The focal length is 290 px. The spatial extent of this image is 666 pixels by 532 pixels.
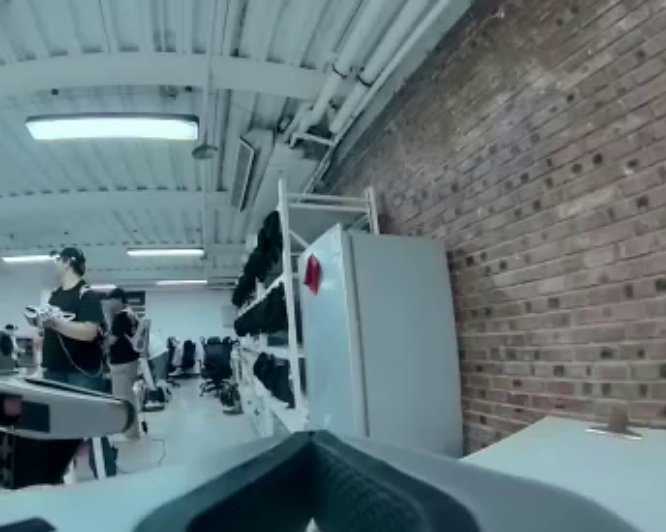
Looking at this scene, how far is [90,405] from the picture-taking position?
14.3 centimetres

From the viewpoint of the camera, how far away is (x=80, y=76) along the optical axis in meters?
1.29

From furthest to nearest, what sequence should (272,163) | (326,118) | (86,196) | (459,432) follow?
(86,196) > (272,163) > (326,118) > (459,432)

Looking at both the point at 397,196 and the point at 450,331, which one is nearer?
the point at 450,331

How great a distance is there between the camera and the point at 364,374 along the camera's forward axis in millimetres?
999

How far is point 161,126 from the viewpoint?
1687mm

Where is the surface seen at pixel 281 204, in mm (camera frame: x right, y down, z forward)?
(-288, -355, 1630)

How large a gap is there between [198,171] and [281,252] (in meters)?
2.00

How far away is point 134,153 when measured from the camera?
2434mm

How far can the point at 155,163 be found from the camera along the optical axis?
2658 millimetres

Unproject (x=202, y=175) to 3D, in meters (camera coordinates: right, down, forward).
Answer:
(-1.421, -1.022, 2.981)

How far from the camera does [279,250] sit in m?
1.66

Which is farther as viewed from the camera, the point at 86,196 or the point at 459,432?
the point at 86,196

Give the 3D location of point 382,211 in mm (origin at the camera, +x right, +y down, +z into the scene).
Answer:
(328, -361, 1928)

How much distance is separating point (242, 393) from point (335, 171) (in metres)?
2.68

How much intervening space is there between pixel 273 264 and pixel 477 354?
1278 mm

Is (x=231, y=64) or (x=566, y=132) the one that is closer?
(x=566, y=132)

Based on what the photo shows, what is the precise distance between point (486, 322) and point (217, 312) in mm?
4393

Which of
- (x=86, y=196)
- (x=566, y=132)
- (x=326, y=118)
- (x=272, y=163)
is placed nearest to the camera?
(x=566, y=132)

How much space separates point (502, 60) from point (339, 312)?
1259mm

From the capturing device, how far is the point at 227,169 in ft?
9.77

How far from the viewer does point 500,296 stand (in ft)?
3.64

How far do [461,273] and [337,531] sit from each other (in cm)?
136.7
